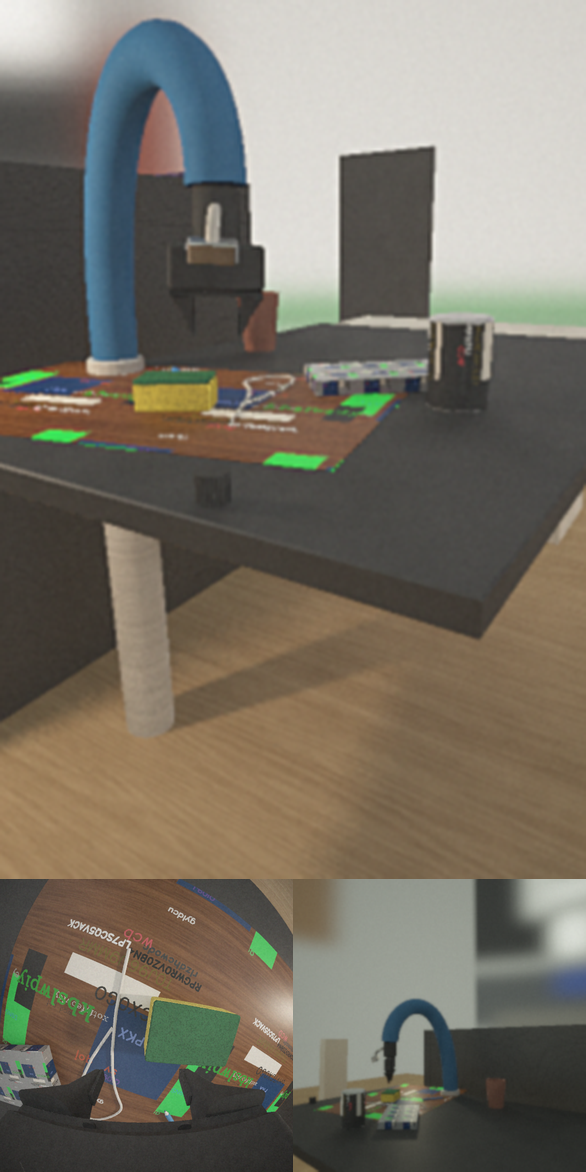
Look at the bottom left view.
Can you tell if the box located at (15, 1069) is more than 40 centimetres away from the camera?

no

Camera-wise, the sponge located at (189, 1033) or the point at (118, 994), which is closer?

sponge located at (189, 1033)

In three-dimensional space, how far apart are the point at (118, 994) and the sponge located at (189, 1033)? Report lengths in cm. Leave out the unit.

8

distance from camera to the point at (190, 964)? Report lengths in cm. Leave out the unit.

16

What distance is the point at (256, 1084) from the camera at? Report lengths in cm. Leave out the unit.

22

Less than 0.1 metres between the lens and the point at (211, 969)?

no

